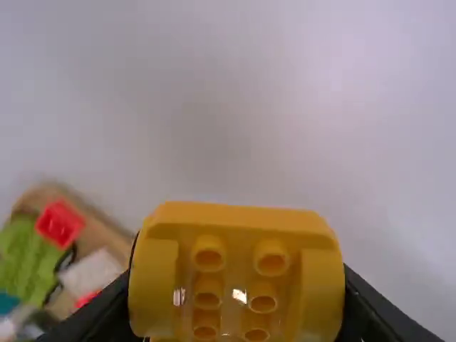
Query: If this photo were rotated a quarter turn anticlockwise, which part would the red block at <60, 223> end up in, top or bottom?
Result: Bottom
Query: Looking from the camera, where would a wedge on the yellow block at <235, 286> stop it from drifting sideways into the white block at <93, 273>, left or right?
Result: Left
Query: With fake shallow focus locked on the nearest part of the scene, which of the yellow block at <235, 286> or the white block at <93, 273> would look softer?
Result: The white block
Query: In this frame rotated by 180 degrees, is the red block at <60, 223> to the right or left of the yellow block at <235, 286>?
Result: Right
Query: If the robot shifts sideways to the camera's right, does it go toward or away from the white block at <93, 273>?
Result: Away from
